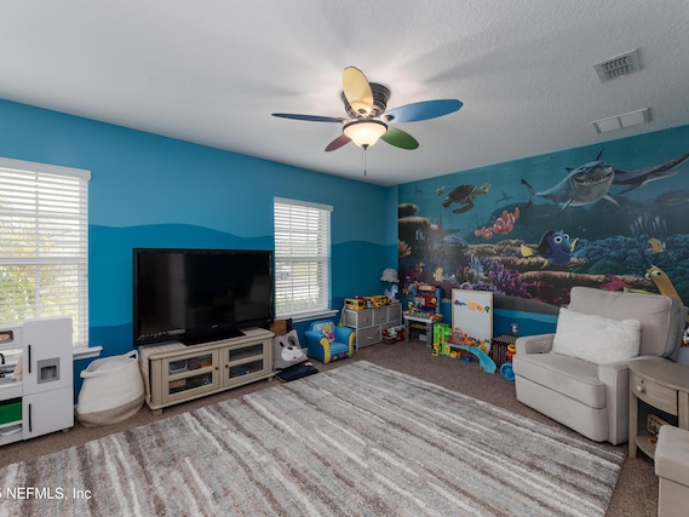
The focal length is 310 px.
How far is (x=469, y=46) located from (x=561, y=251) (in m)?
2.83

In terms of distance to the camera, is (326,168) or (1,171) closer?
(1,171)

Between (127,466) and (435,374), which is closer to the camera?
(127,466)

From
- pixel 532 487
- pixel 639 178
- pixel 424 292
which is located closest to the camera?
pixel 532 487

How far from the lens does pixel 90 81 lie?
219cm

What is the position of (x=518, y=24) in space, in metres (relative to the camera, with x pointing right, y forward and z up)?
(0.91, 1.64, 1.22)

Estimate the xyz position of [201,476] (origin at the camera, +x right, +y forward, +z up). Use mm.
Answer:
(-872, 1919, -1331)

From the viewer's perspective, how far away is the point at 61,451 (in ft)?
7.13

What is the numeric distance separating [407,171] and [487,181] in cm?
108

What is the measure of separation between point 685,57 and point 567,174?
177cm

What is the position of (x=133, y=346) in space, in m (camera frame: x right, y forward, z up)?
(-1.99, 2.97, -0.83)

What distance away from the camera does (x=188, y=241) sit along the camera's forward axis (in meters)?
3.34

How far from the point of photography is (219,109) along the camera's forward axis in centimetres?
261

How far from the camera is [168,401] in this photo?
2.74 metres

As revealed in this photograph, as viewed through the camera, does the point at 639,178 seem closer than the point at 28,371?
No

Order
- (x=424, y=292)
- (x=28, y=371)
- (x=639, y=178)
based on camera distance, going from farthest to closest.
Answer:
(x=424, y=292), (x=639, y=178), (x=28, y=371)

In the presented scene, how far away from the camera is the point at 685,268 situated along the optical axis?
2924 millimetres

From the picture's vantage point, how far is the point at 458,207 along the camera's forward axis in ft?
15.0

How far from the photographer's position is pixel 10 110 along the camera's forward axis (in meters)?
2.47

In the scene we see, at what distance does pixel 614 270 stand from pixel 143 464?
4498 mm

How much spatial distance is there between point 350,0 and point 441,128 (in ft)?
5.68

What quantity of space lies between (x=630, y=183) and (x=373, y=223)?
10.6 feet

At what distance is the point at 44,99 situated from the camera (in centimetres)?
245
